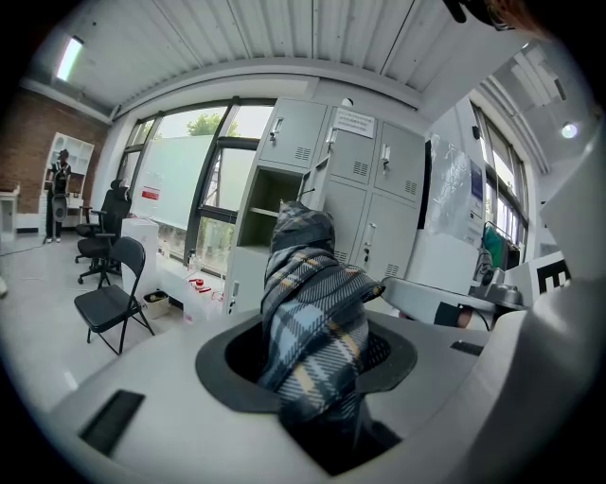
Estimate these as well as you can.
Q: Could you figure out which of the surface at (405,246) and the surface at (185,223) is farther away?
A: That would be the surface at (185,223).
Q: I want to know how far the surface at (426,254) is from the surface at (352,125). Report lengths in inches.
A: 31.6 inches or so.
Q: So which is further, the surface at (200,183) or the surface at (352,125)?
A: The surface at (200,183) is farther.
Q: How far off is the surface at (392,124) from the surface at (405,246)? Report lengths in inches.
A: About 28.4 inches apart.
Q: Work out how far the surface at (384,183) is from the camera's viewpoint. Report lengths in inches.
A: 25.6 inches, roughly.
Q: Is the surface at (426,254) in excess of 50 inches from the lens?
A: no
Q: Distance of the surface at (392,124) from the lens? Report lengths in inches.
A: About 24.4 inches from the camera.
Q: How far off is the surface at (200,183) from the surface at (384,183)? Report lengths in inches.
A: Just about 72.7 inches.
